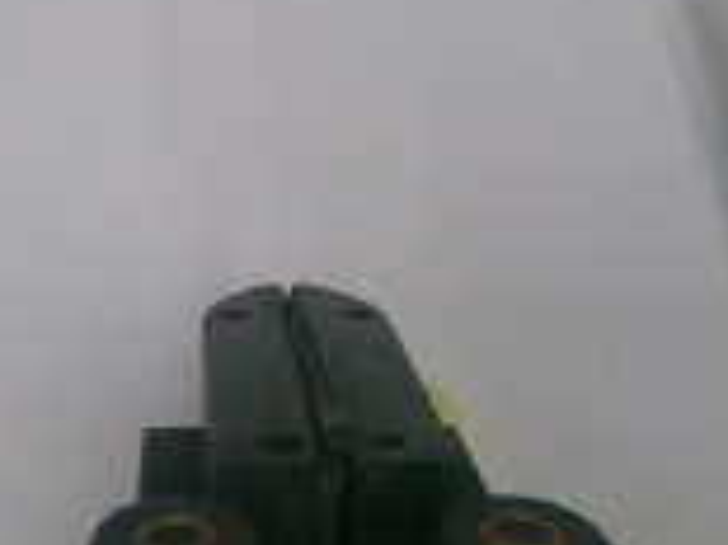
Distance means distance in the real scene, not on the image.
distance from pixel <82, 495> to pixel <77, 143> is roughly 4.5 centimeters
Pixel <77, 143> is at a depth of 12.7 centimeters.
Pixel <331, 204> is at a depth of 12.8 centimeters.
